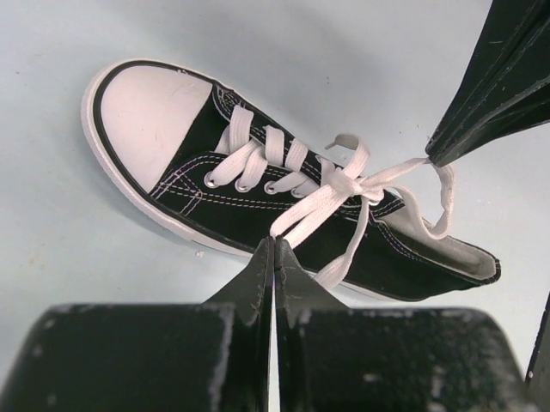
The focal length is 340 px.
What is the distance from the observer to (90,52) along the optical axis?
203 mm

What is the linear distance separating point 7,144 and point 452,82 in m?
0.33

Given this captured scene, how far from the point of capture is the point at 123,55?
0.684 feet

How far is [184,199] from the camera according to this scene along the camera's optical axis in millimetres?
182

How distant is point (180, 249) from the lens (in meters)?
0.21

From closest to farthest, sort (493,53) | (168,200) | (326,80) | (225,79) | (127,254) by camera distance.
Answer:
(493,53) < (168,200) < (127,254) < (225,79) < (326,80)

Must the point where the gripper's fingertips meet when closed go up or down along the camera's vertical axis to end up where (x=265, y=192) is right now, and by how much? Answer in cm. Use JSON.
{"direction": "up", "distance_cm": 2.7}

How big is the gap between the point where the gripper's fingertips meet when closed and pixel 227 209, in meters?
0.05

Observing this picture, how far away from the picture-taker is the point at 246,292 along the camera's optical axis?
0.289ft

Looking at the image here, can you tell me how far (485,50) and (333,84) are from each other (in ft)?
0.43

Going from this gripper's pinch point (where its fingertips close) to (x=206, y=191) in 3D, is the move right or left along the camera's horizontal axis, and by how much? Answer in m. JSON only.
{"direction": "left", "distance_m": 0.037}

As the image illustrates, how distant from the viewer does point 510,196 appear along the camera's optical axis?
0.30 meters

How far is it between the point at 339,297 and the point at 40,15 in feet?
0.86

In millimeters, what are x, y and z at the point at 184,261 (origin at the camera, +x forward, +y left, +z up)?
(214, 60, -34)

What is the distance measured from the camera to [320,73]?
0.821 ft

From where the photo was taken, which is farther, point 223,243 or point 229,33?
point 229,33

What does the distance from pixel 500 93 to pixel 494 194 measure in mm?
199

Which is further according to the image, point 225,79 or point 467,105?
point 225,79

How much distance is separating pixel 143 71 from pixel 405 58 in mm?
209

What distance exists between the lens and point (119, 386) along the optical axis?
3.0cm

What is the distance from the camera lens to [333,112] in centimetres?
25.2

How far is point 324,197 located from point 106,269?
0.14 m

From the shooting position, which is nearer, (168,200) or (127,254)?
(168,200)

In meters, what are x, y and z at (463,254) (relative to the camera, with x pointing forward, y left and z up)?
(0.204, -0.114, -0.028)

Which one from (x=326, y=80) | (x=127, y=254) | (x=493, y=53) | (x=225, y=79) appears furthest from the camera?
(x=326, y=80)

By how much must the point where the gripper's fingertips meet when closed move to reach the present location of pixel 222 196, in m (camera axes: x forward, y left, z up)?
(0.038, 0.029, 0.025)

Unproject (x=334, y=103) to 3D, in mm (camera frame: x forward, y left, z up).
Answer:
(253, -43, 79)
